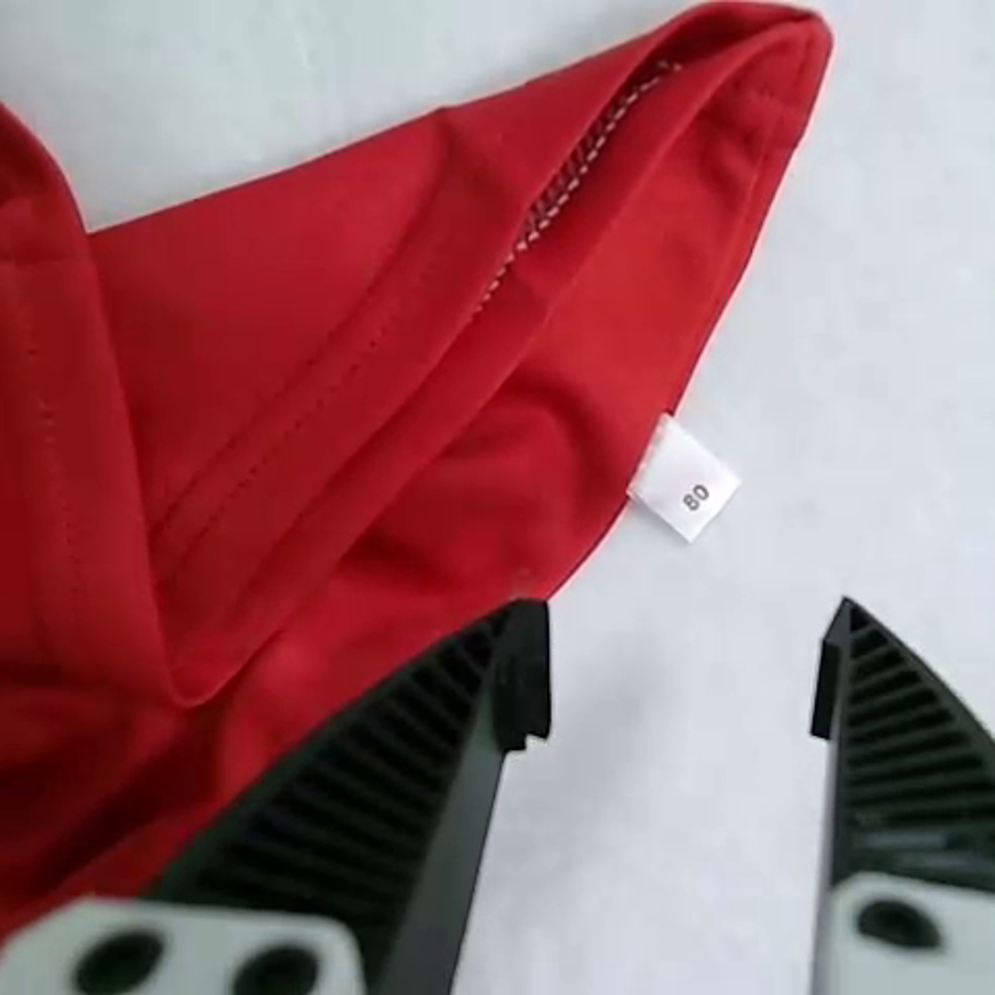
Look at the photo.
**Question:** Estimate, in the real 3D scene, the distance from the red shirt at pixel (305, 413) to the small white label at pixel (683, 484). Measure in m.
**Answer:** Estimated: 0.063 metres.

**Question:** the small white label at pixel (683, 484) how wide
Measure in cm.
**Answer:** 1.6 centimetres, roughly.

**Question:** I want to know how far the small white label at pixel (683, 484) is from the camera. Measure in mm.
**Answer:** It's roughly 160 millimetres from the lens.

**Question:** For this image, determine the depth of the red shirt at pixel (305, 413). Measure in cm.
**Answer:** I'd say 15.0 centimetres.

